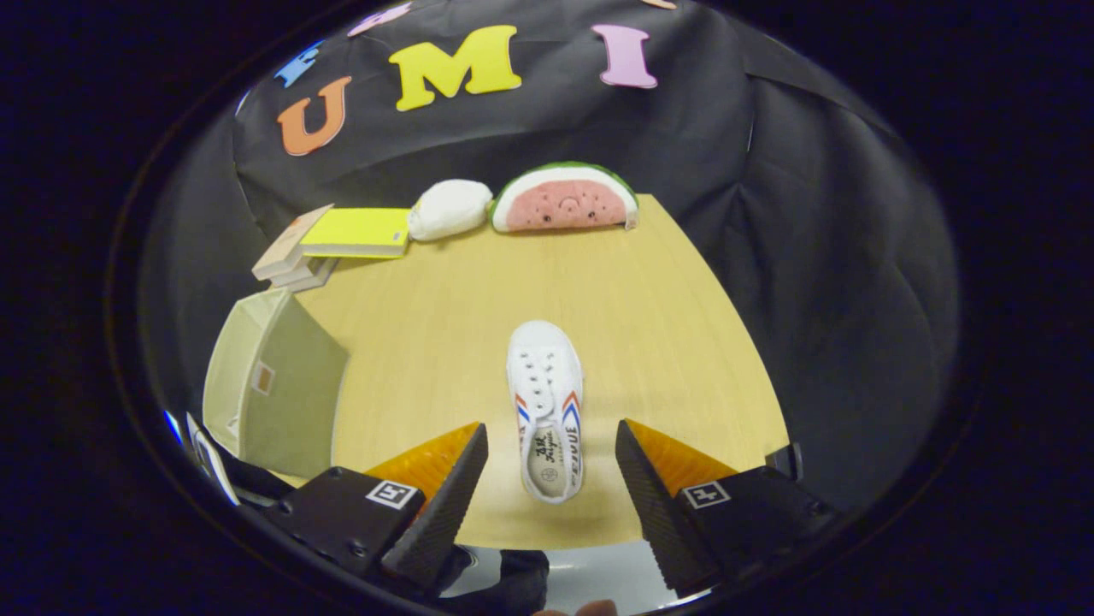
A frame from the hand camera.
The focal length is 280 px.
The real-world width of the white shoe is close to 5.9cm.
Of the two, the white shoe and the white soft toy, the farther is the white soft toy.
